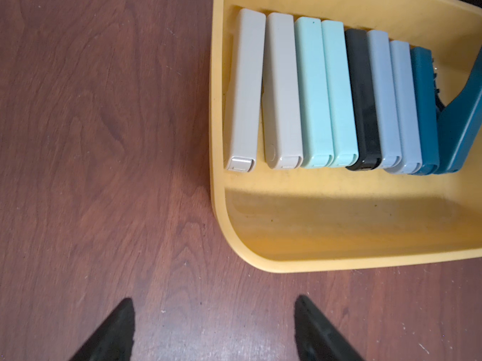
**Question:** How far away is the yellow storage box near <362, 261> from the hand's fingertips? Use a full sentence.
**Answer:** The straight-line distance between the gripper tips and the yellow storage box near <362, 261> is 14.8 centimetres.

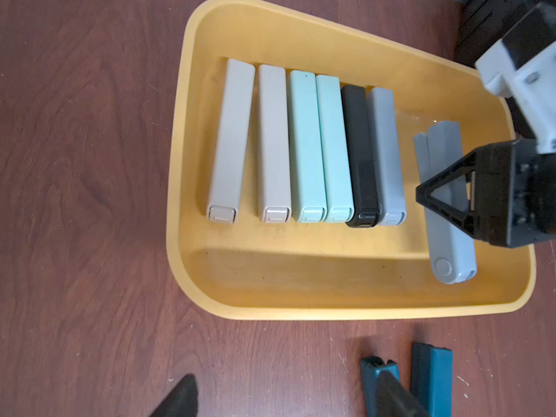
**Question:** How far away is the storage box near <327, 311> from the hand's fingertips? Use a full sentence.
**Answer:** The straight-line distance between the gripper tips and the storage box near <327, 311> is 10.8 centimetres.

